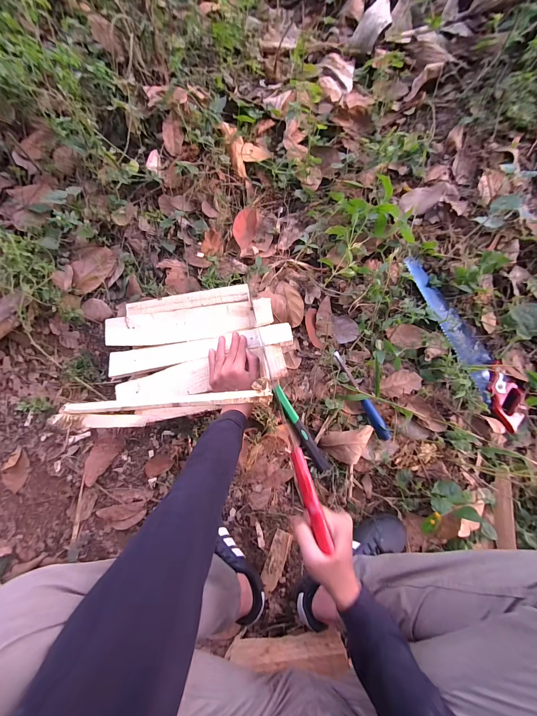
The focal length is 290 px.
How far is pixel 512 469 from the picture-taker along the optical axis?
0.632 m

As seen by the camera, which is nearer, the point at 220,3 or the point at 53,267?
the point at 53,267

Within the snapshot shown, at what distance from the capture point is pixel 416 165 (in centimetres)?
75.6

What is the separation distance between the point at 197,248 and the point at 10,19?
644 millimetres

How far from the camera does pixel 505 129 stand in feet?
2.769

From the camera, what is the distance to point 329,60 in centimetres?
87.0

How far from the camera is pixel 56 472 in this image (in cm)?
64.3

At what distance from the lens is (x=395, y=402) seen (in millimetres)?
655

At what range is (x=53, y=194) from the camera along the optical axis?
0.611 meters

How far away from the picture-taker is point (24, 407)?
25.86 inches

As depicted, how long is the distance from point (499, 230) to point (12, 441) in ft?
4.224

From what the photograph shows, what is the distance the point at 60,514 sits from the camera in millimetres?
632

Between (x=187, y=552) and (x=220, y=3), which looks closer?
(x=187, y=552)

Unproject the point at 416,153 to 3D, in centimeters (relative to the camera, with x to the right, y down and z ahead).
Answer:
(38.0, -52.4, 73.6)

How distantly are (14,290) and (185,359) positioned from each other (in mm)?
387

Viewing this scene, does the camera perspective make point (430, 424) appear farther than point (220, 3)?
No

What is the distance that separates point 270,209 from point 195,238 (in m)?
0.218

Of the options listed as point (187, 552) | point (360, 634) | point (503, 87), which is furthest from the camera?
point (503, 87)

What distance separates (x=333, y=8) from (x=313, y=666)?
1728 millimetres

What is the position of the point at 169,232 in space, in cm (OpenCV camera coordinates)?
(-24.5, -30.9, 70.7)

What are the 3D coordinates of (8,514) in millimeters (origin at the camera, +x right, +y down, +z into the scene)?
(-572, 346, 631)

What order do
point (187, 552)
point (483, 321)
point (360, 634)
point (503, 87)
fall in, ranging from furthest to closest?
point (503, 87), point (483, 321), point (360, 634), point (187, 552)

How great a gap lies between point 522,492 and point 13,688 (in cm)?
86.5
